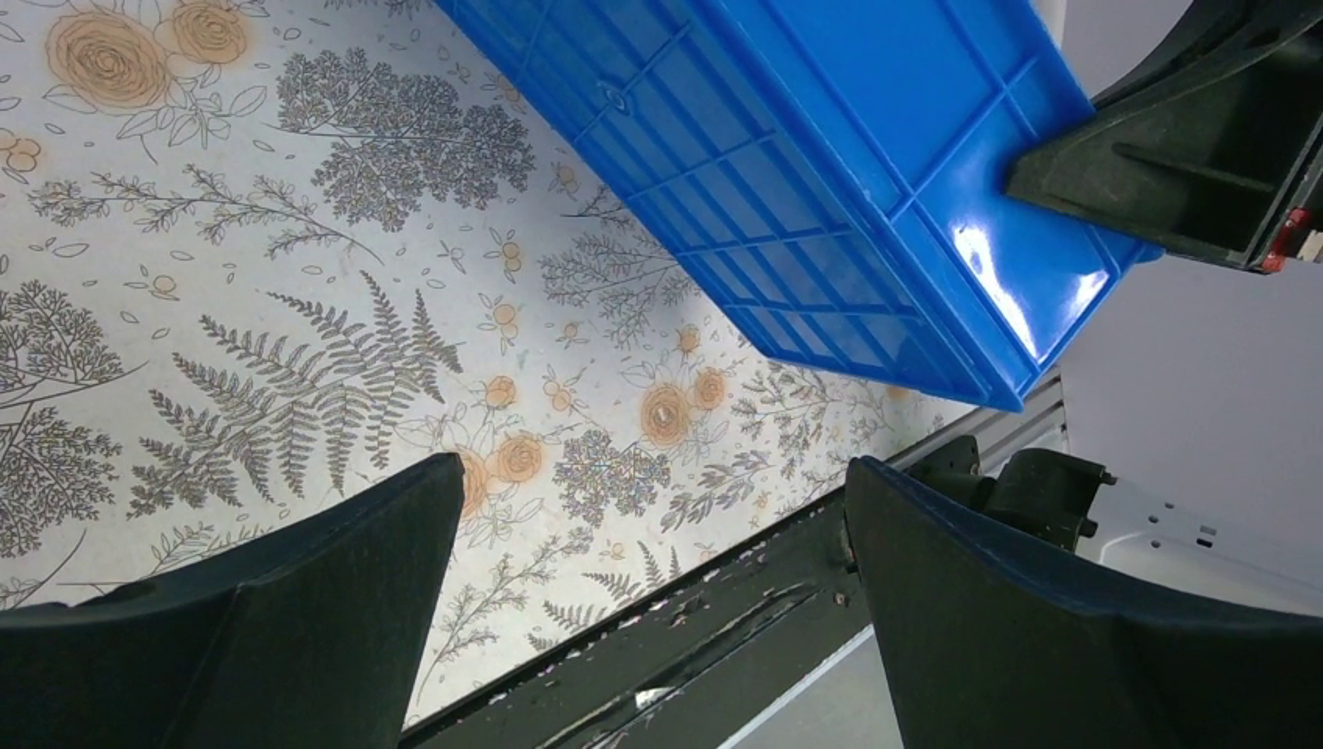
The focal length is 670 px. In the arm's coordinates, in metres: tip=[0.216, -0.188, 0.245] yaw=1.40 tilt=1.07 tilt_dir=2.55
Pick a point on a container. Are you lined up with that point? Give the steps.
Container: at (801, 131)
Going straight down, the gripper lands at: (380, 437)
Gap right in the picture ~ 0.055 m
Gap up in the picture ~ 0.093 m
Picture right, in the arm's axes = (cos(yaw), sin(yaw)) = (cos(1.40), sin(1.40)) = (0.170, 0.985)
Picture up, in the arm's axes = (-sin(yaw), cos(yaw)) = (-0.985, 0.170)
Move = gap right * picture right + gap up * picture up = 0.055 * (0.170, 0.985) + 0.093 * (-0.985, 0.170) = (-0.082, 0.070) m
New position = tip + move = (0.216, -0.188) + (-0.082, 0.070) = (0.134, -0.118) m
Distance to move = sqrt((-0.082)**2 + 0.070**2) = 0.108 m
Lined up (within 0.02 m)? 0.108 >= 0.02, so no
